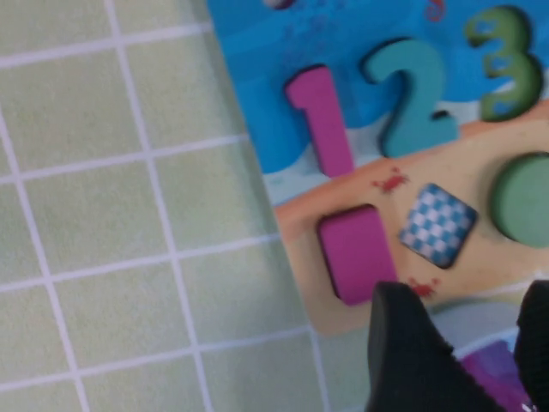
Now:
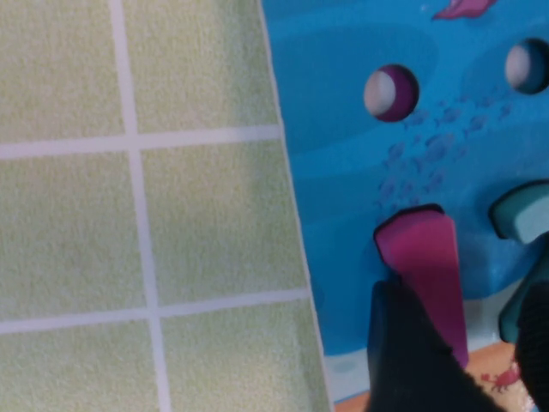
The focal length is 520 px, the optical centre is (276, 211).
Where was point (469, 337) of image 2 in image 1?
[357, 156]
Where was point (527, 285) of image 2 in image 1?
[388, 119]
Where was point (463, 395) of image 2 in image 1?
on the gripper
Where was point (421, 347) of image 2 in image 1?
on the gripper
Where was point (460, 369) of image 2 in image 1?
on the gripper
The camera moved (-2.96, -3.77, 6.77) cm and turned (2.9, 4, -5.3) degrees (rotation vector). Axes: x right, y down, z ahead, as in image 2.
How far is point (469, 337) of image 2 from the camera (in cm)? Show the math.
Same point in image 1: (357, 156)
Lens distortion: small
With the camera's turn undone = (357, 156) rotated by (-2.9, -4, 5.3) degrees = (323, 189)
Disparity in y = 189 - 337 = -148 px
Pixels from centre = 189 - 211 = -22 px
Depth = (focal length * move down - pixels from centre * move ahead) / disparity = (520 * (-3.77) - (-22) * 6.77) / (-148) = (-1960.4 - (-148.94)) / (-148) = -1811.46 / (-148) = 12.2 cm
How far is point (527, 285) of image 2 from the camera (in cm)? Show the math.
Same point in image 1: (388, 119)
Lens distortion: small
With the camera's turn undone = (388, 119) rotated by (-2.9, -4, 5.3) degrees = (357, 156)
Disparity in x = 357 - 527 = -170 px
Pixels from centre = 357 - 276 = 81 px
Depth = (focal length * move right - pixels from centre * move ahead) / disparity = (520 * (-2.96) - 81 * 6.77) / (-170) = (-1539.2 - 548.37) / (-170) = -2087.57 / (-170) = 12.3 cm
